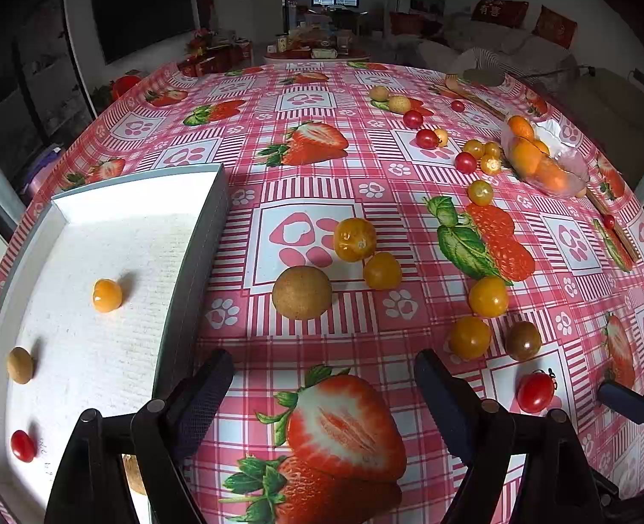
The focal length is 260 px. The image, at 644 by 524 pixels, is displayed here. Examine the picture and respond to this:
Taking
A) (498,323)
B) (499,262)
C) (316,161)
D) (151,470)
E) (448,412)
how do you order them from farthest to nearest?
(316,161) → (499,262) → (498,323) → (448,412) → (151,470)

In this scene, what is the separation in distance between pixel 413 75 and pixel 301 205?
18.56 inches

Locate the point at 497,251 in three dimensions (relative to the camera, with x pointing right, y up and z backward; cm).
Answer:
(12.6, 0.9, -15.9)

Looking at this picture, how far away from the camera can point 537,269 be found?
150mm

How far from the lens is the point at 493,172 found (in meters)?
0.20

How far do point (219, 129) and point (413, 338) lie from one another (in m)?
0.29

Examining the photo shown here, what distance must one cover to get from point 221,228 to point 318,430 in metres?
0.13

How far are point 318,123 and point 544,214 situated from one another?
252 millimetres

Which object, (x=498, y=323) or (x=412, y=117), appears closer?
(x=498, y=323)

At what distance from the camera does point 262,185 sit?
19.5 centimetres

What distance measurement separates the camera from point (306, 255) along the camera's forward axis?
0.508 feet

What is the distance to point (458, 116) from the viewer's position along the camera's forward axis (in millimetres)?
298

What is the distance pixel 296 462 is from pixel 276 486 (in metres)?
0.01

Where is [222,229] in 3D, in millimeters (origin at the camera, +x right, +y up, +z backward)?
(-65, 22, -163)

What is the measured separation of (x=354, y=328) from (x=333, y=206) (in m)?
0.09

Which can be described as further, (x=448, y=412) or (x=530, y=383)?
(x=530, y=383)

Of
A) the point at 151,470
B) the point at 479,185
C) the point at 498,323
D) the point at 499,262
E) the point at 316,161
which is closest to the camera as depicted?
the point at 151,470

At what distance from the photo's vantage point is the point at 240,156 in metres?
0.22

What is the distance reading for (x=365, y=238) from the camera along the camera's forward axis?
0.453ft

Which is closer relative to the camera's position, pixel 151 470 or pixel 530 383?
pixel 151 470

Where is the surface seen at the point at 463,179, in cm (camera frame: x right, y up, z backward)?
(12.7, 7.6, -20.6)

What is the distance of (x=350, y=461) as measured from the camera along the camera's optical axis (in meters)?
0.09

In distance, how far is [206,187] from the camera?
167 millimetres
